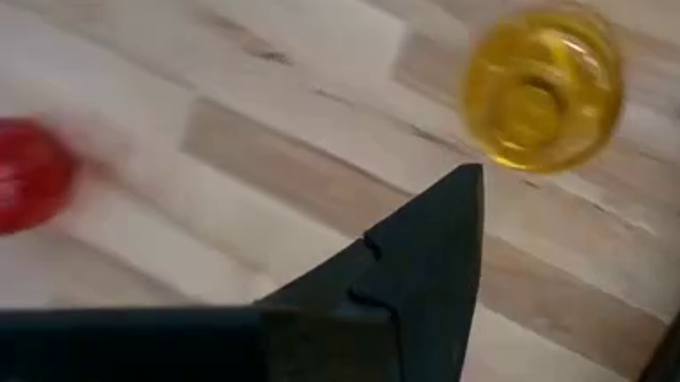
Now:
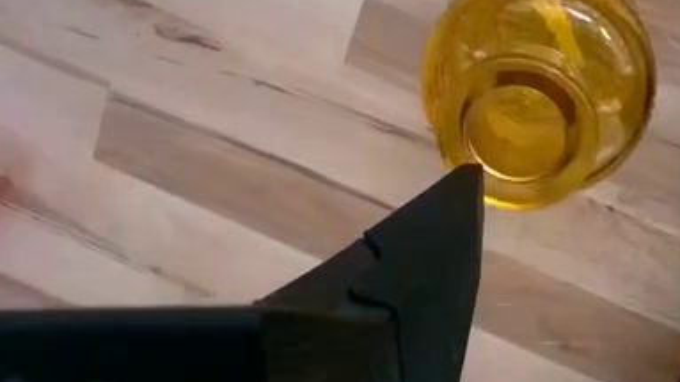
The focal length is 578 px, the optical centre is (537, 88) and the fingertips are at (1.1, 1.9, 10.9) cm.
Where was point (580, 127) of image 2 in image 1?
[569, 115]
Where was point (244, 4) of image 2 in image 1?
[315, 30]
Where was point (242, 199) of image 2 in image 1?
[297, 189]
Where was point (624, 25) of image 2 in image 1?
[603, 56]
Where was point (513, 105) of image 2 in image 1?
[526, 98]
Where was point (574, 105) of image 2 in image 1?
[566, 102]
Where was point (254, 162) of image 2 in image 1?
[310, 158]
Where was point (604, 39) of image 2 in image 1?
[589, 65]
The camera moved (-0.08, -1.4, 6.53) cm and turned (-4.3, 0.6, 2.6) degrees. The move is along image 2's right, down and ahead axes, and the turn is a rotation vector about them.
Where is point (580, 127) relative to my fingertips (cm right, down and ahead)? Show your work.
Same point in image 1: (569, 115)
Lens distortion: small
Corrected for the turn = (569, 115) rotated by (4.3, -0.6, -2.6) degrees = (563, 70)
Disparity in y = 70 - 127 = -57 px
Pixels from centre = 70 - 88 = -18 px
Depth = (focal length * move down - pixels from centre * move ahead) / disparity = (578 * (-1.4) - (-18) * 6.53) / (-57) = (-809.2 - (-117.54)) / (-57) = -691.66 / (-57) = 12.1 cm
Right of the camera = (x - centre x) * depth / focal length = (580 - 537) * 12.1 / 578 = 0.9 cm
Down from the camera = (y - centre y) * depth / focal length = (127 - 88) * 12.1 / 578 = 0.8 cm
Offset = (right, down, depth) - fingertips = (0.9, 0.8, 12.1) - (1.1, 1.9, 10.9) = (-0.2, -1.1, 1.2) cm
Would the fingertips close on that exact spot? maybe
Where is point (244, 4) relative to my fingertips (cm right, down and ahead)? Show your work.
Same point in image 1: (315, 30)
Lens distortion: small
Corrected for the turn = (315, 30) rotated by (4.3, -0.6, -2.6) degrees = (302, -4)
Disparity in x = 302 - 244 = 58 px
Pixels from centre = 302 - 537 = -235 px
Depth = (focal length * move right - pixels from centre * move ahead) / disparity = (578 * (-0.08) - (-235) * 6.53) / 58 = (-46.24 - (-1534.55)) / 58 = 1488.31 / 58 = 25.7 cm
Right of the camera ≈ -13.2 cm
Down from the camera ≈ -3.7 cm
Offset = (right, down, depth) - fingertips = (-13.2, -3.7, 25.7) - (1.1, 1.9, 10.9) = (-14.3, -5.6, 14.8) cm
Would the fingertips close on that exact spot? no
